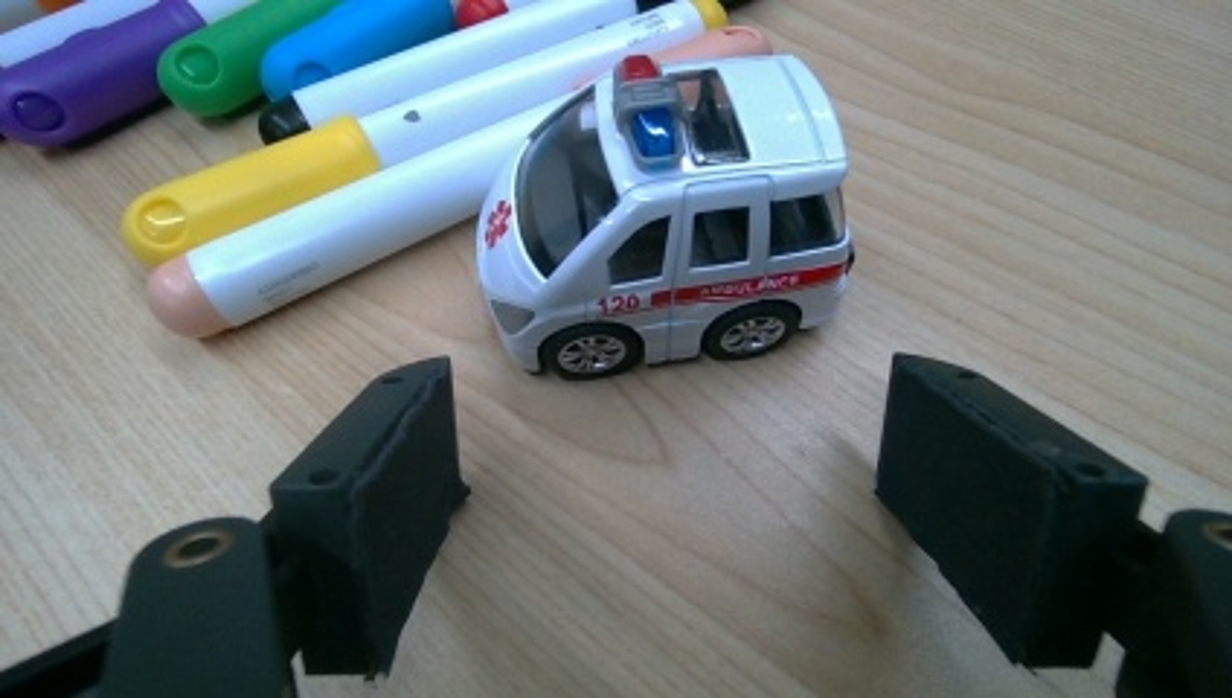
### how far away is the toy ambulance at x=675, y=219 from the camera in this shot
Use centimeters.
7.9

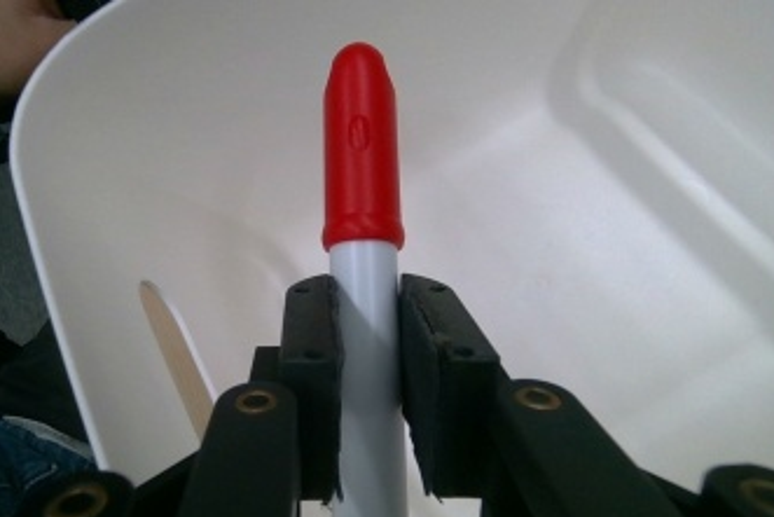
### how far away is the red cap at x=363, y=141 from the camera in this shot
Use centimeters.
9.7

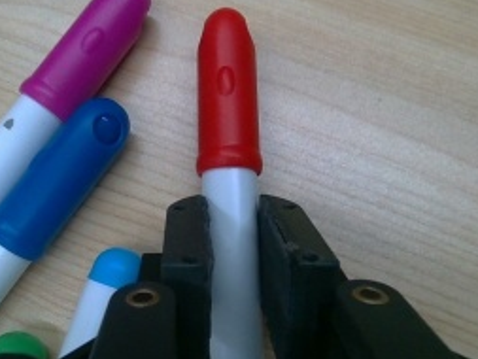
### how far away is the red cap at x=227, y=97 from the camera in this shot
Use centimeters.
9.1

